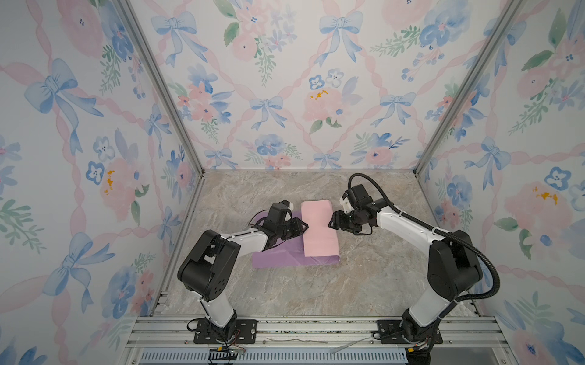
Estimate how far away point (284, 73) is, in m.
0.907
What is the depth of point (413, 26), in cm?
78.2
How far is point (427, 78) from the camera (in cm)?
91.3
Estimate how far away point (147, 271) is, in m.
0.837
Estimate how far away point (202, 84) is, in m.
0.924
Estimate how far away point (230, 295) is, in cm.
83.3
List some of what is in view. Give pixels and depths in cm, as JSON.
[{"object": "aluminium frame rail front", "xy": [275, 332], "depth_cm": 77.0}]
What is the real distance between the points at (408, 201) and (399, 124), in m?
0.375
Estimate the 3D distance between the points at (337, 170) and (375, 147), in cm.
23.2
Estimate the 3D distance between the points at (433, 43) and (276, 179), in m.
0.850
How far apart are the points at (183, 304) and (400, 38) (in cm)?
122.5
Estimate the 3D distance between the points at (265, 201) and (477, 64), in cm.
101.0
